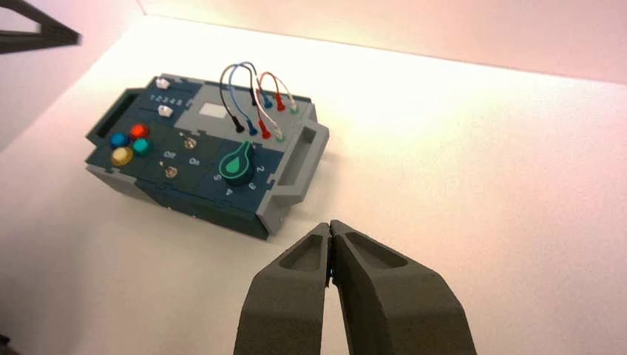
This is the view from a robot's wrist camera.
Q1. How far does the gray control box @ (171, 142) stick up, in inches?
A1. 4.3 in.

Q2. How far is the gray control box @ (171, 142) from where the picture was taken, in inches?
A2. 19.3 in.

